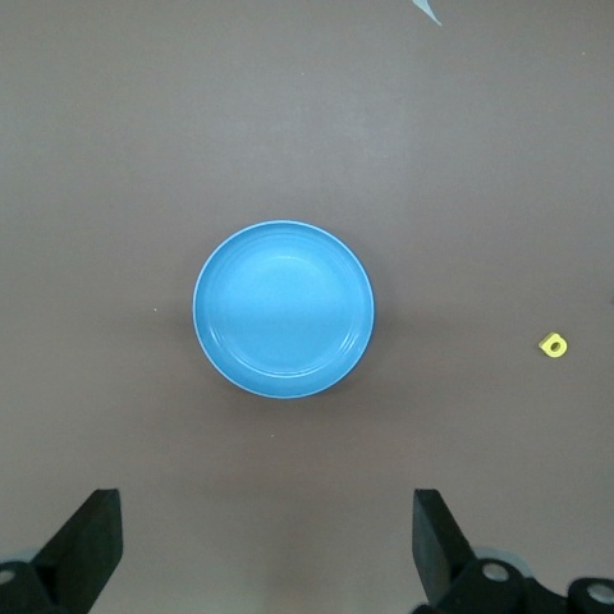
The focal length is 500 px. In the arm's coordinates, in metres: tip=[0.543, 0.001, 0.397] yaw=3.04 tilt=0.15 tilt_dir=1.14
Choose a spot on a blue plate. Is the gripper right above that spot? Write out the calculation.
Blue plate: at (283, 297)
Where the gripper would land: (306, 288)
Offset right in the picture ≈ -0.026 m
Offset up in the picture ≈ -0.010 m
Picture right, in the arm's axes = (cos(yaw), sin(yaw)) = (cos(3.04), sin(3.04)) = (-0.995, 0.101)
Picture up, in the arm's axes = (-sin(yaw), cos(yaw)) = (-0.101, -0.995)
Move = offset right · picture right + offset up · picture up = -0.026 · (-0.995, 0.101) + (-0.010) · (-0.101, -0.995) = (0.027, 0.007) m
Goal = tip + move = (0.543, 0.001) + (0.027, 0.007) = (0.570, 0.008) m
Distance to move = √(0.027² + 0.007²) = 0.028 m
Lined up (within 0.02 m)? 0.028 ≥ 0.02, so no
